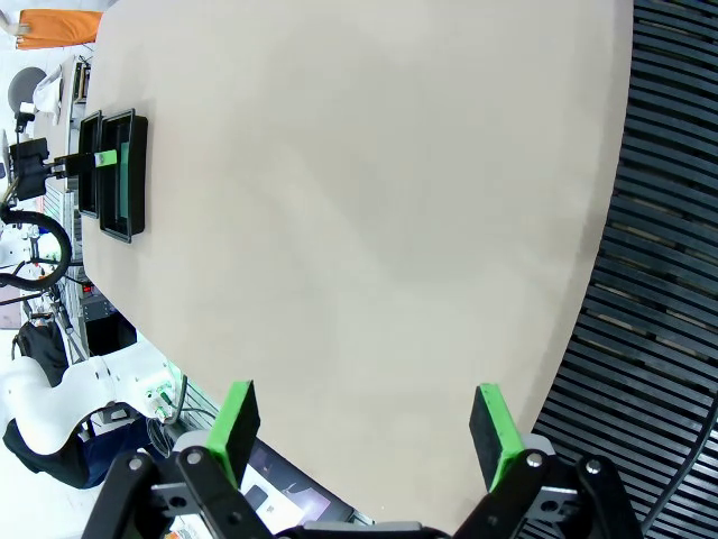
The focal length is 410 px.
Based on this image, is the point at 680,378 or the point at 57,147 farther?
the point at 57,147

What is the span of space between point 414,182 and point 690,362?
0.665 feet

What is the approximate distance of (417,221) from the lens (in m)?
0.264

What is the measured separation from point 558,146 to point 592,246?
0.195 ft

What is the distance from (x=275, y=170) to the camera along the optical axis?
337mm

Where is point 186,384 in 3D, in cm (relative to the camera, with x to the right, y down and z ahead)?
(-35.4, 21.5, 75.9)

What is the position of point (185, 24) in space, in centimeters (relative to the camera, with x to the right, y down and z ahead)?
(-21.6, -32.0, 39.6)

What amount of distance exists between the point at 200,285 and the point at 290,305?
15.4 centimetres

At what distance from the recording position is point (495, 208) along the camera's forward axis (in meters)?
0.230

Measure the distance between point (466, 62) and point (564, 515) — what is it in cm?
24.3

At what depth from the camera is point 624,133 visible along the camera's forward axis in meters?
0.159

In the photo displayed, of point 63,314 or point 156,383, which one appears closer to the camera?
point 156,383

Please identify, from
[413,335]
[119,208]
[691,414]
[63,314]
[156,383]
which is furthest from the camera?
[63,314]

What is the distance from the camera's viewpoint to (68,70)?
122.1cm

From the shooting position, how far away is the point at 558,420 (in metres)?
0.205

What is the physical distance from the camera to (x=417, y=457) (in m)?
0.297

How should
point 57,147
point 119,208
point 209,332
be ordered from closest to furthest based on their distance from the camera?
point 209,332 < point 119,208 < point 57,147

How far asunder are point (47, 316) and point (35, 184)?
167.9 cm

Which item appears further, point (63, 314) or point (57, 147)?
point (63, 314)

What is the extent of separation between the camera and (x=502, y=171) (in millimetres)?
223

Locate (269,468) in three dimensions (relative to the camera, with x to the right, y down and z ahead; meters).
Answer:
(-0.151, 0.322, 0.624)

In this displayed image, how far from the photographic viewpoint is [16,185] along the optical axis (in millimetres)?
413

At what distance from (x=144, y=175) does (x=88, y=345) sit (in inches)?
84.11
